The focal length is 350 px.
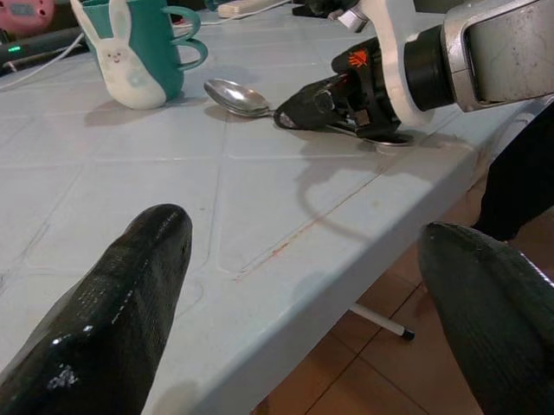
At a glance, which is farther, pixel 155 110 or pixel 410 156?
pixel 155 110

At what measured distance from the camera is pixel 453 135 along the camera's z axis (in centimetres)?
25.8

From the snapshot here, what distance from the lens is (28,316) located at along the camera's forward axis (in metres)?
0.166

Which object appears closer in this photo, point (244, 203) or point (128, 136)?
point (244, 203)

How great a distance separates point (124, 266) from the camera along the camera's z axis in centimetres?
6.6

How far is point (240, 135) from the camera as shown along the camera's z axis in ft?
0.947

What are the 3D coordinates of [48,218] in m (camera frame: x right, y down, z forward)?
(-0.148, 0.007, 0.225)

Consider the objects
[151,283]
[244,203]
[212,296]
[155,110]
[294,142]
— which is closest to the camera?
[151,283]

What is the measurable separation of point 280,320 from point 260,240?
5.1cm

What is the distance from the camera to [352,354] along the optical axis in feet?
2.870

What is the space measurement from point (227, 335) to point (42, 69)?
571 mm

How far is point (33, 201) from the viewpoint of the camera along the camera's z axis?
9.58 inches

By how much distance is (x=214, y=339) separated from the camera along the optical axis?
5.85 inches

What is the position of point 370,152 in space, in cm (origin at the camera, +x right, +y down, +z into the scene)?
(6.7, -3.9, 24.9)

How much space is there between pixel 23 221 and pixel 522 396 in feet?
0.871

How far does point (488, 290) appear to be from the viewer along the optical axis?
7.0cm

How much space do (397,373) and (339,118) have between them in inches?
30.90

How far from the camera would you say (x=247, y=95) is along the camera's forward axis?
0.317 metres

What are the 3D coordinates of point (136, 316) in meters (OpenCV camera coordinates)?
(-0.026, 0.020, 0.064)

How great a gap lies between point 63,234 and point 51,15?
0.571 metres

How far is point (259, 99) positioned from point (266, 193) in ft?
0.423

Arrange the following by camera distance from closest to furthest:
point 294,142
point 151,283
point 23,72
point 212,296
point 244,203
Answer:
point 151,283
point 212,296
point 244,203
point 294,142
point 23,72
